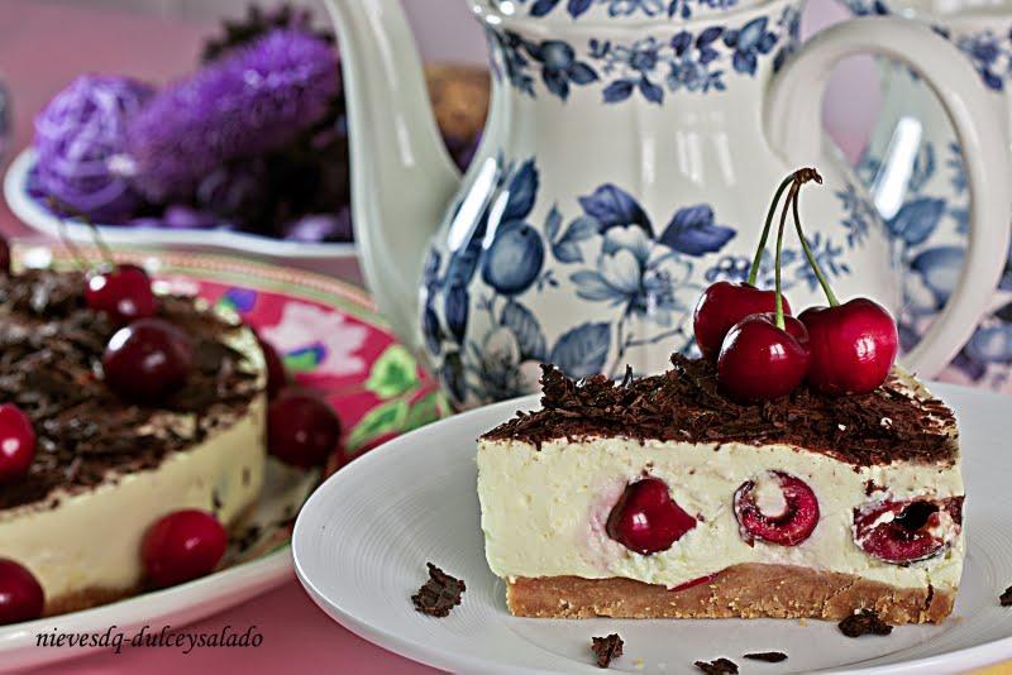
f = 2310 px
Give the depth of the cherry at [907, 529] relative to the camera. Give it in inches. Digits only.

19

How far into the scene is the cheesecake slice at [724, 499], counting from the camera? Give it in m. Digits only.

0.48

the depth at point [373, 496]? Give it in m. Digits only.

0.49

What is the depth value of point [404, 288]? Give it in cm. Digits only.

60

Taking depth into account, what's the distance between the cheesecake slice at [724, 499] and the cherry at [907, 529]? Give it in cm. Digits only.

4

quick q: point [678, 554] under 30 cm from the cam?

nope

